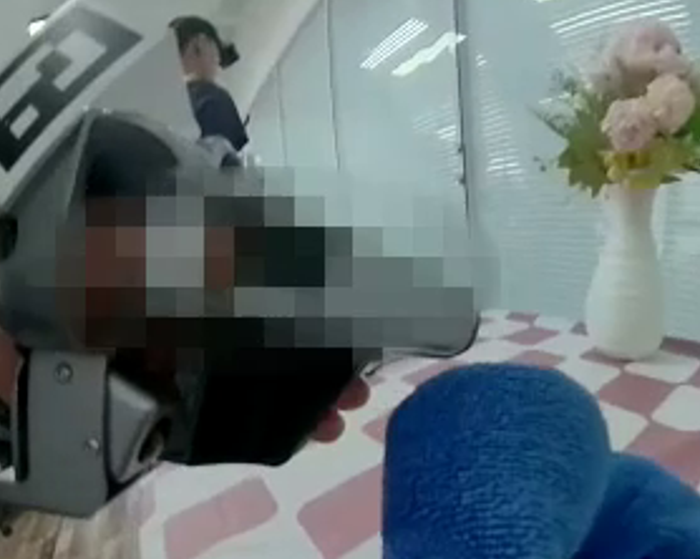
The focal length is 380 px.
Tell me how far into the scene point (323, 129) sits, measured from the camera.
2392 millimetres
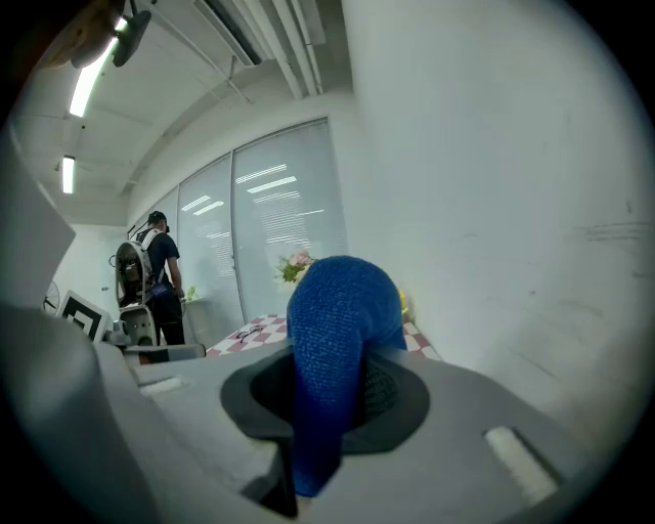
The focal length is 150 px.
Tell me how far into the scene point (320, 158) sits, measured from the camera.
1219 millimetres
